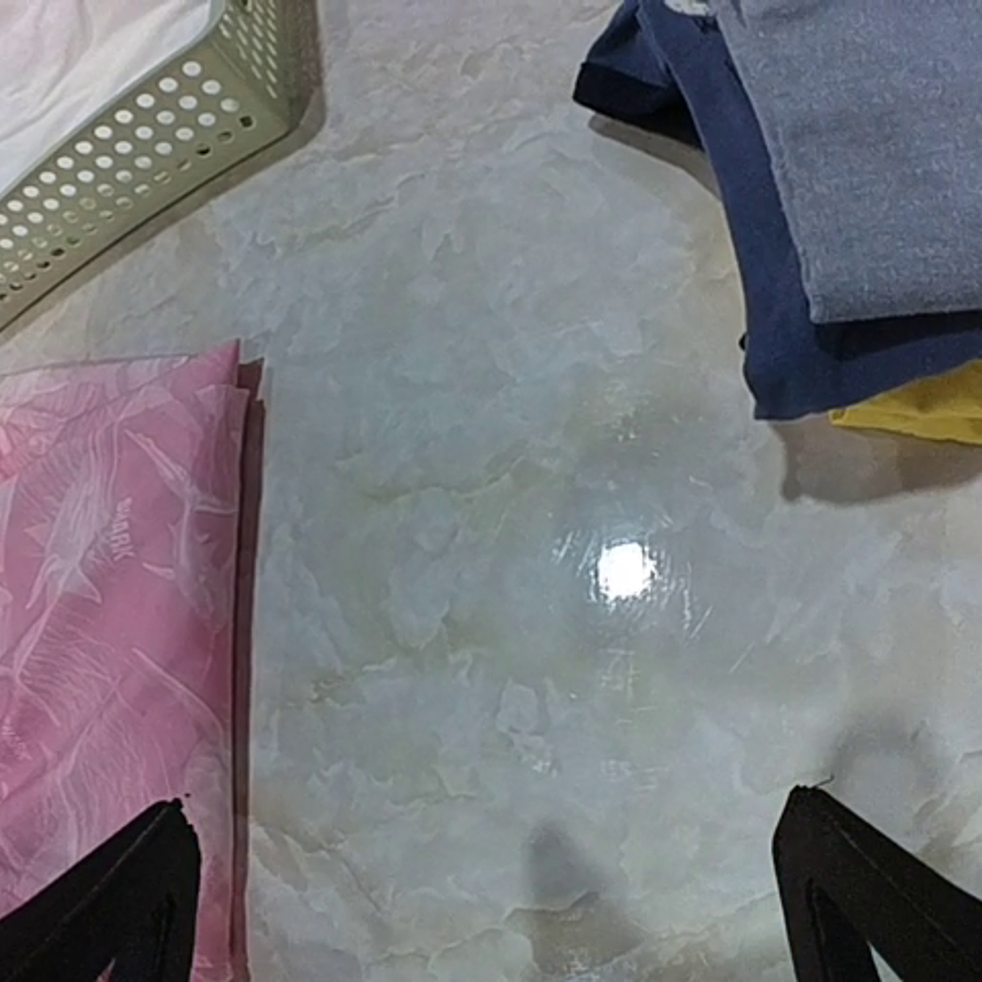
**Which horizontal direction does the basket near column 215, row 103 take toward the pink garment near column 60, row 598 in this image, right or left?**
left

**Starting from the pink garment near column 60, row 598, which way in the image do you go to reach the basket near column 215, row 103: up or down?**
up

